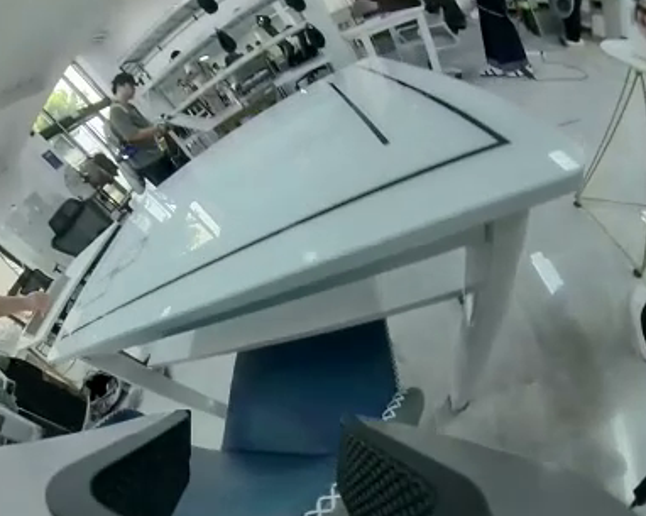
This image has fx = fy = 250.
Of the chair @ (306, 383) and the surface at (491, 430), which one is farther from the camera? the surface at (491, 430)
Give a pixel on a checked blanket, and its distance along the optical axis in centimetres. I can't tell, because I don't see any checked blanket.
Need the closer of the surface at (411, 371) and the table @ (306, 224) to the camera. the table @ (306, 224)
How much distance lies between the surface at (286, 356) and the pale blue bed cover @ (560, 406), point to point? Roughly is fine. No pale blue bed cover in view, so I can't say.
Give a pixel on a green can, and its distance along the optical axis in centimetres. I can't spot any green can.
